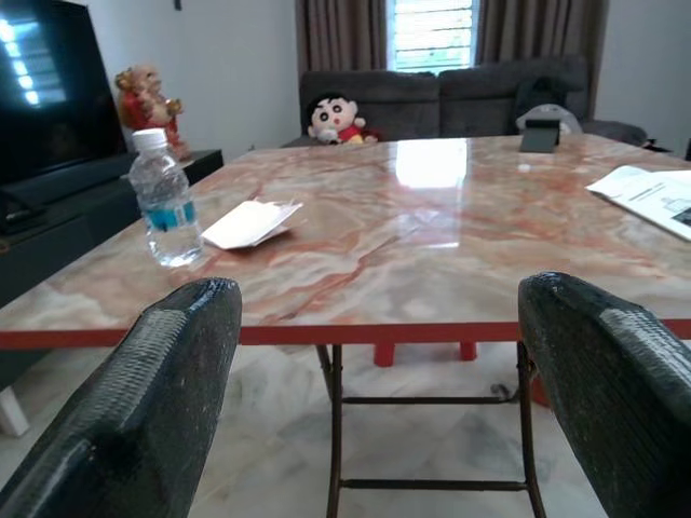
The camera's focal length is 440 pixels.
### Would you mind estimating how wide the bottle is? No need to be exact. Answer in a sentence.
A gripper closing on the bottle needs an opening of about 2 inches.

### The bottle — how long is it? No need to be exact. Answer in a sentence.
The overall length of the bottle works out to 5 inches.

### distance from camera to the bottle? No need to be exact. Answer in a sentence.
In camera coordinates, the bottle has a depth of 17 inches.

